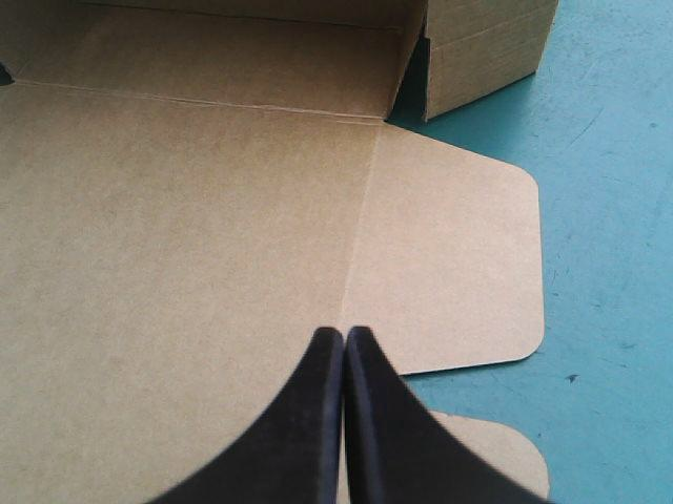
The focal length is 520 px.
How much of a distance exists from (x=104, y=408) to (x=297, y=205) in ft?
0.471

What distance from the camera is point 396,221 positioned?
0.298m

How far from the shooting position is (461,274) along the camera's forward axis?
27.7cm

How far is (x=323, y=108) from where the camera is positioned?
35.3 cm

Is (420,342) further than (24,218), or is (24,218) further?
(24,218)

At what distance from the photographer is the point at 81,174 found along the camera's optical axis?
1.069ft

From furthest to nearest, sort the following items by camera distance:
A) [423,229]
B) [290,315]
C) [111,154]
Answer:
[111,154] > [423,229] > [290,315]

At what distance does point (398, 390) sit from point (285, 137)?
0.268m

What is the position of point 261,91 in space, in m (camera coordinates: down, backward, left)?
(-0.095, -0.365, 0.052)

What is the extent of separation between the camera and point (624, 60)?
1.207 feet

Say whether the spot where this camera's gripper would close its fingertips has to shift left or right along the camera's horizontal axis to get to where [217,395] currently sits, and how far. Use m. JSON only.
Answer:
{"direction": "left", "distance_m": 0.057}

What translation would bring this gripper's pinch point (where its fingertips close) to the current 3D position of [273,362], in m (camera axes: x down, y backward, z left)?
(0.034, -0.130, 0.031)

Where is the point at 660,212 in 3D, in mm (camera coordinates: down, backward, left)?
(-8, -295, -183)

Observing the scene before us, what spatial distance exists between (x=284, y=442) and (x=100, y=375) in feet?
0.691

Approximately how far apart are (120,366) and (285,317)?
82 millimetres

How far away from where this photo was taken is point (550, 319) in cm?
26.1

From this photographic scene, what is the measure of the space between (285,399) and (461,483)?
0.033 m

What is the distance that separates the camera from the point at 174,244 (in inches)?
11.56

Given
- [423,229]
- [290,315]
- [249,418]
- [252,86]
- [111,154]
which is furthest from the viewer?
[252,86]

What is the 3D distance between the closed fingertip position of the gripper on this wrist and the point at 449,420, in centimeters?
13.6

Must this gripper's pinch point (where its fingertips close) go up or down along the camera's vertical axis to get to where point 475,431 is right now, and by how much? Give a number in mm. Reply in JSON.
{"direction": "down", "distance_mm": 59}

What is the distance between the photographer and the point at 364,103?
1.164 feet

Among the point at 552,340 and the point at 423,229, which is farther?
the point at 423,229

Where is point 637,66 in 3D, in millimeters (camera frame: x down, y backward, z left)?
(-112, -364, -210)

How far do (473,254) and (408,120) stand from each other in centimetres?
10.9

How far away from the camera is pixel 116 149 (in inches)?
13.29

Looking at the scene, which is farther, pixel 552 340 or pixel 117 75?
pixel 117 75
